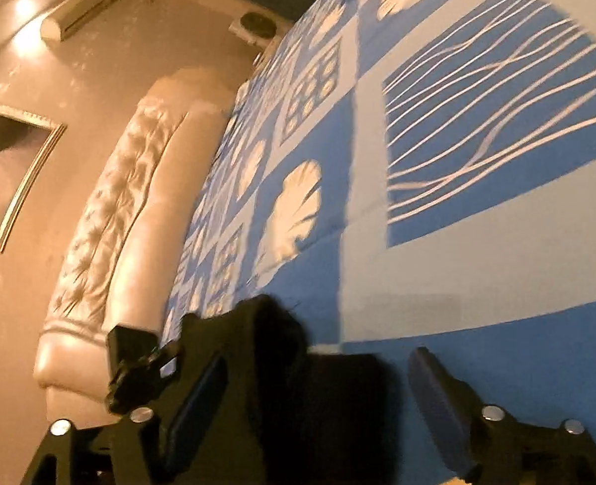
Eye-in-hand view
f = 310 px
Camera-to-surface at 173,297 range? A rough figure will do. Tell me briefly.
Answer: From the lens, the surface at 173,297 is about 105cm away.
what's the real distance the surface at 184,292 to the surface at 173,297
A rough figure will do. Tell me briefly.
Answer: Straight-line distance, the surface at 184,292 to the surface at 173,297: 21cm.
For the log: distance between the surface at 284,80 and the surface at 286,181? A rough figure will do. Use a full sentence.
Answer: The estimated distance from the surface at 286,181 to the surface at 284,80 is 43cm.
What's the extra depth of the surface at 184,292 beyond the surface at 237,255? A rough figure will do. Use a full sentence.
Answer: The depth of the surface at 184,292 exceeds that of the surface at 237,255 by 47cm.
